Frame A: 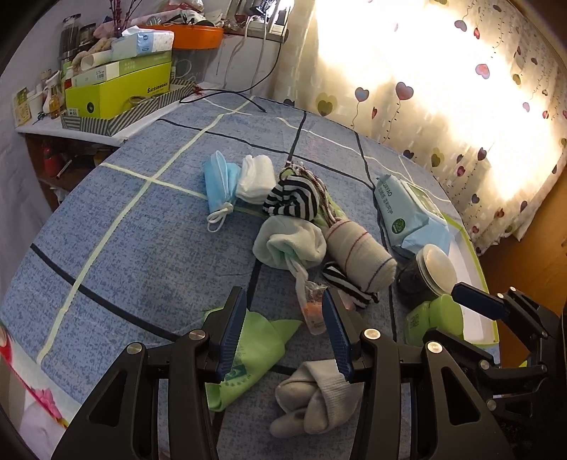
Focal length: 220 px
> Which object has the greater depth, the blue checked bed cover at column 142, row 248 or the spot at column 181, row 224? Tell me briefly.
The spot at column 181, row 224, it's more distant.
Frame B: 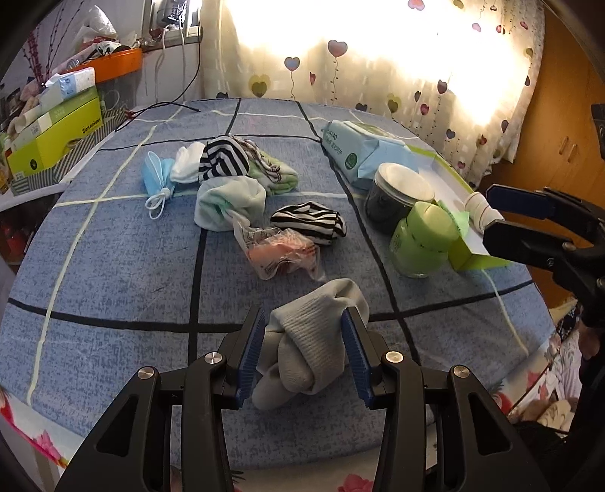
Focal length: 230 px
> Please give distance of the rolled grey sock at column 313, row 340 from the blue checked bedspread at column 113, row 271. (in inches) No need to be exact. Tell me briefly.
Estimated: 7 inches.
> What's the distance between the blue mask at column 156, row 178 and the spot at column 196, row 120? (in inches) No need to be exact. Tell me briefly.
11 inches or so.
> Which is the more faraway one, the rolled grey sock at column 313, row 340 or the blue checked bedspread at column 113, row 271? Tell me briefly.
The blue checked bedspread is more distant.
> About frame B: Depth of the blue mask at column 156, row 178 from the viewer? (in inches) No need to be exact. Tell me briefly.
It's 8 inches away.
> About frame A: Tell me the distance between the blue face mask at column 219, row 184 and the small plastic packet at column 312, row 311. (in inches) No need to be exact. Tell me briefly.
I get 6 inches.
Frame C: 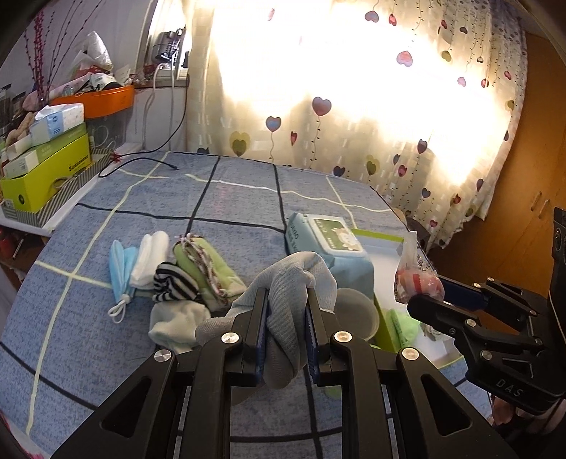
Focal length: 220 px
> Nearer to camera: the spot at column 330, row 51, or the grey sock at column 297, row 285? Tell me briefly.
The grey sock at column 297, row 285 is in front.
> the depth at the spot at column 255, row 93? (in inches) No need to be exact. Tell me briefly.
The camera is 21 inches from the spot at column 255, row 93.
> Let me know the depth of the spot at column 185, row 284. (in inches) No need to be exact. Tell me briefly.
The spot at column 185, row 284 sits about 8 inches away.
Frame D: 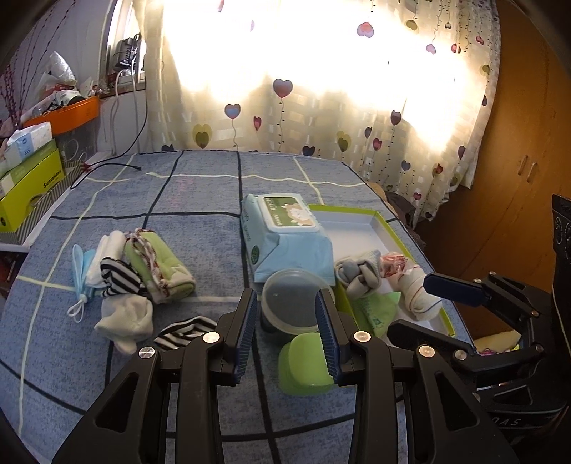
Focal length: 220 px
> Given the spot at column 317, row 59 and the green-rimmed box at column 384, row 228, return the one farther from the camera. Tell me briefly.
The farther one is the spot at column 317, row 59.
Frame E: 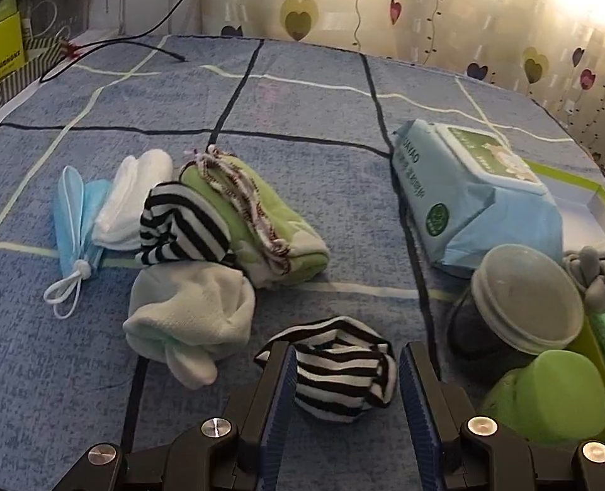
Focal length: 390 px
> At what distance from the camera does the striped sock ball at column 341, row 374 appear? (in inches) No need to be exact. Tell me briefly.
7 inches.
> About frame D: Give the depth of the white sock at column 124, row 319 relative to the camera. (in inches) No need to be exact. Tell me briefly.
I'd estimate 6 inches.
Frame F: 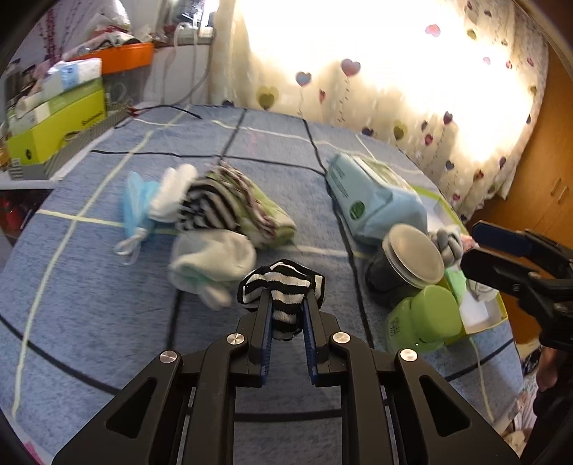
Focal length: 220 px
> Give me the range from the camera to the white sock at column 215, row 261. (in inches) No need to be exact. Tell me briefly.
Maybe 6 inches.
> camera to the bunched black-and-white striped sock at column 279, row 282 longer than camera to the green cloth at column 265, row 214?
Nope.
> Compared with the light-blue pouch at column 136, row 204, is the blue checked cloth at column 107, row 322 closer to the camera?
Yep.
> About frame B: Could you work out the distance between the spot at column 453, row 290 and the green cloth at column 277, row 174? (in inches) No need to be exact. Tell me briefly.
It comes to 9 inches.
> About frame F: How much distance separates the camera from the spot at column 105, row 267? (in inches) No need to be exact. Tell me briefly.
Close to 6 inches.
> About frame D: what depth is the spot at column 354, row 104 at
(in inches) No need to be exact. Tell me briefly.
Somewhere near 24 inches.
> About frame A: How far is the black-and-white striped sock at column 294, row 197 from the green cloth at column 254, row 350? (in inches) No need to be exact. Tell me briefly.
Estimated: 5 inches.
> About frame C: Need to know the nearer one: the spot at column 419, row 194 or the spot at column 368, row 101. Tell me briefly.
The nearer one is the spot at column 368, row 101.
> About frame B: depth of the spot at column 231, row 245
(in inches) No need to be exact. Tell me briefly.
It's about 8 inches away.
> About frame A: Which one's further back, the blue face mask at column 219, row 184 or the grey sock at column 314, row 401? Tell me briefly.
the blue face mask
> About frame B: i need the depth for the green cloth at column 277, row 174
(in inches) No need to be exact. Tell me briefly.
The green cloth at column 277, row 174 sits about 9 inches away.
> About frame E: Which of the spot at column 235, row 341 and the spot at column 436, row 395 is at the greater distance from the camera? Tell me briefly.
My answer is the spot at column 235, row 341.
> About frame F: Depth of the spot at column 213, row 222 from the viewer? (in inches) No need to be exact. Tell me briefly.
The camera is 6 inches from the spot at column 213, row 222.
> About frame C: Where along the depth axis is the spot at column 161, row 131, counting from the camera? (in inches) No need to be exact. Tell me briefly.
Looks like 25 inches.
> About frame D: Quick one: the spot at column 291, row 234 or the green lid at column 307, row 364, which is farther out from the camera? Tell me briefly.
That's the spot at column 291, row 234.
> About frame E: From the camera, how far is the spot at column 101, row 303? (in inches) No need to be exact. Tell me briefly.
Somewhere near 8 inches.
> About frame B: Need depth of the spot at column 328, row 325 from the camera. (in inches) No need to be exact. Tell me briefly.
That's 5 inches.
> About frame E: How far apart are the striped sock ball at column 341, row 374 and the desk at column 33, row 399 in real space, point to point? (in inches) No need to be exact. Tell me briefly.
~7 inches
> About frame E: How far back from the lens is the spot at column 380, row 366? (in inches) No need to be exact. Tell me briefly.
That's 7 inches.
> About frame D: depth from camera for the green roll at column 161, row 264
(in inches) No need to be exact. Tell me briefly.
9 inches or so.
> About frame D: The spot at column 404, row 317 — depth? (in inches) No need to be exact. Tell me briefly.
Close to 10 inches.
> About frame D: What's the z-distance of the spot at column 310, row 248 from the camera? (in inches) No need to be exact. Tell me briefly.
Maybe 10 inches.
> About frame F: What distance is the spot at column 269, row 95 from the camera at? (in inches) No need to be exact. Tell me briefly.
About 20 inches.
